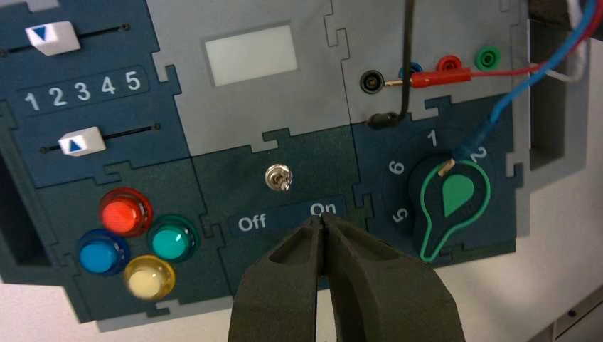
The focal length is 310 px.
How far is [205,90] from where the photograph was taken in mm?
181

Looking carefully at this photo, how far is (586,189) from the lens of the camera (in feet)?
0.919

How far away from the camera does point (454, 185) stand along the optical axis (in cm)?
17.8

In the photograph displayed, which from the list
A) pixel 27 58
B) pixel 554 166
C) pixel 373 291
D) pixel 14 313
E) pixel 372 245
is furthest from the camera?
pixel 14 313

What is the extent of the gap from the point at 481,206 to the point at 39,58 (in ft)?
0.883

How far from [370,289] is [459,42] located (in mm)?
166

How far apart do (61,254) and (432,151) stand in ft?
0.827

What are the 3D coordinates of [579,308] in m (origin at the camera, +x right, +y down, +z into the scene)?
(0.311, 0.152, 0.341)

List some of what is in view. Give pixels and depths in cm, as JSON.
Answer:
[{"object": "switch", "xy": [279, 178], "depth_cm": 19.4}]

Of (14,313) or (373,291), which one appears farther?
(14,313)

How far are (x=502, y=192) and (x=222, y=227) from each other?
0.609ft

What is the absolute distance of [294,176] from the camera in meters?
0.195

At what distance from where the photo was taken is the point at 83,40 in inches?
6.75

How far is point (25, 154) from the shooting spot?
0.186 metres

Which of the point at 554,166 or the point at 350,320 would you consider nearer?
the point at 350,320

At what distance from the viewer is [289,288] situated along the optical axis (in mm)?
74

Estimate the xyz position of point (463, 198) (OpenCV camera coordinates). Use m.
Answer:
(0.096, 0.015, 0.180)

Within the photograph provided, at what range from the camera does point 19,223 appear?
0.650 feet
